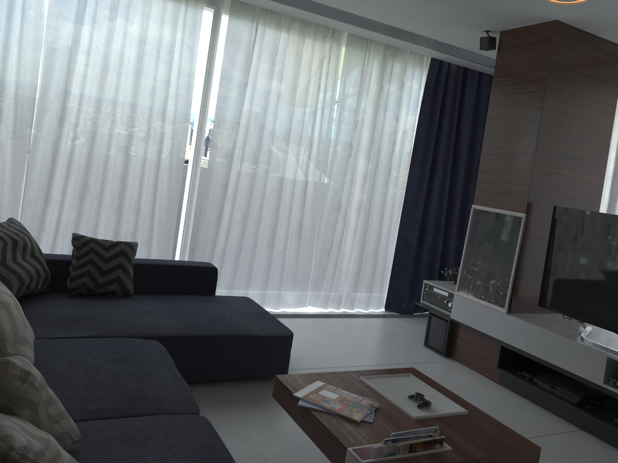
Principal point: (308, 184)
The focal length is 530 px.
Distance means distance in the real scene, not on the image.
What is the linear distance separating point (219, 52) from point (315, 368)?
2.67m

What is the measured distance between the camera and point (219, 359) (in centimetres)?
300

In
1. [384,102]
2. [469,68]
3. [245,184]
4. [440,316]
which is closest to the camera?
[440,316]

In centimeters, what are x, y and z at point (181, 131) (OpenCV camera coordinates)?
(-102, -42, 428)

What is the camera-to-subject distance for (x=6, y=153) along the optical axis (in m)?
3.75

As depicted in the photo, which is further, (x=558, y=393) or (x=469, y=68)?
(x=469, y=68)

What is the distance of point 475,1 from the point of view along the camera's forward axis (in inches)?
139

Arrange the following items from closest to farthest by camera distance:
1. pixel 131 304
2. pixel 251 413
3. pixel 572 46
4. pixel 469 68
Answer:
pixel 251 413
pixel 131 304
pixel 572 46
pixel 469 68

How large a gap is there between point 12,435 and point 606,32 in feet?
13.5

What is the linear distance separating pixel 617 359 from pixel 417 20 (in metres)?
2.67

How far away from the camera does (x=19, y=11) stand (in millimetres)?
3707

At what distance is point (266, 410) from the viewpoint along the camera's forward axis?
9.23 feet

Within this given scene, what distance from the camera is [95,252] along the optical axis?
3355 millimetres

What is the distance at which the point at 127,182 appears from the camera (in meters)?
4.09

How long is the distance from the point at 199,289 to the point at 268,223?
105cm

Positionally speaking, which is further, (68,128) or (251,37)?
(251,37)

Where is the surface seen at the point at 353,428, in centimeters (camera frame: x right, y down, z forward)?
(17, 93, 203)

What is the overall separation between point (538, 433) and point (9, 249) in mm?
3128

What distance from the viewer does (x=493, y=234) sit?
389 centimetres

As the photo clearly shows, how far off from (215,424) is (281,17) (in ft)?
10.5

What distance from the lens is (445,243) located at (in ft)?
18.3

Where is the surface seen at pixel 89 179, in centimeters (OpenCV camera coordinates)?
(-163, -3, 397)

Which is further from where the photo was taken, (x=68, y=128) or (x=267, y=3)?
(x=267, y=3)
